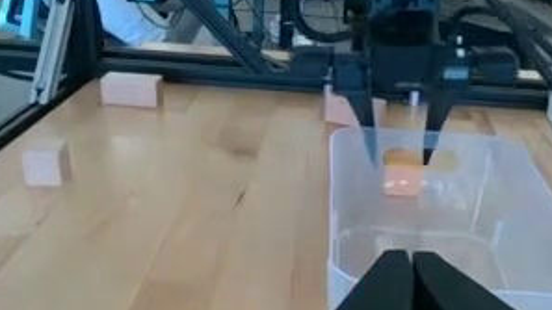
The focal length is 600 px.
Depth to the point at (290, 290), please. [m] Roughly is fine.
Around 0.39 metres.
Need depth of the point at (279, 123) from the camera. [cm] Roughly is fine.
67 centimetres from the camera.
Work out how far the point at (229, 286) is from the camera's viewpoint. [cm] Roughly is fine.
I'd estimate 40 centimetres.
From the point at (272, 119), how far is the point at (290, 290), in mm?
That's roughly 308 millimetres.
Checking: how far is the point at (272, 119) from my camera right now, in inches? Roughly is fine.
The camera is 26 inches from the point at (272, 119).
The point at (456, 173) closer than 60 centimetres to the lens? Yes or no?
yes
